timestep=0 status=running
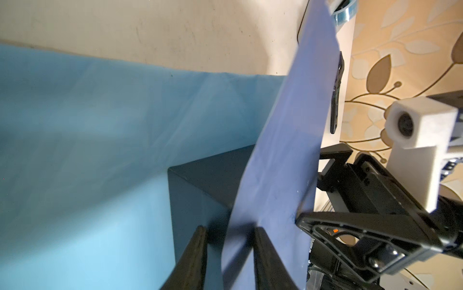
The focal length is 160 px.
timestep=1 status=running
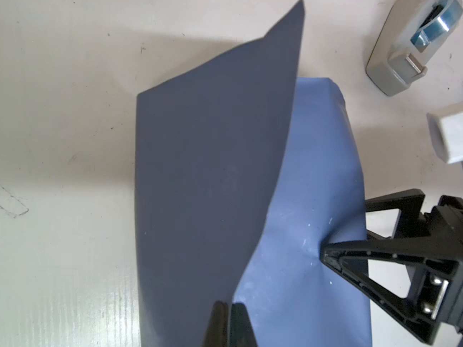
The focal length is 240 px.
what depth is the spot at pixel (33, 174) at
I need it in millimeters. approx. 190 mm
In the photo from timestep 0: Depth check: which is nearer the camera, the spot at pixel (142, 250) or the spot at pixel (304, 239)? the spot at pixel (142, 250)
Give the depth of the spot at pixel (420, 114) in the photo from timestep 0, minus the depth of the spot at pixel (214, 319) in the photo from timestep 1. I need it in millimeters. 44 mm
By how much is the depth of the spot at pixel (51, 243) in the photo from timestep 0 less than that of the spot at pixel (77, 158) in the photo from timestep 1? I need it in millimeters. 112 mm
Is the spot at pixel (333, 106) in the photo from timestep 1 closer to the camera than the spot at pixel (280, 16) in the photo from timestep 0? yes
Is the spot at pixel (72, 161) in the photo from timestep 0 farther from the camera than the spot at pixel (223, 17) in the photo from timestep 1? no
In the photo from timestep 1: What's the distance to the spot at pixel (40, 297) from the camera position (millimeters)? approx. 187 mm
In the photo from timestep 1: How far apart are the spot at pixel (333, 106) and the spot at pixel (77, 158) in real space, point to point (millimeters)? approx. 208 mm
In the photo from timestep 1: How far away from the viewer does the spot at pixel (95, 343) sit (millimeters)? approx. 197 mm
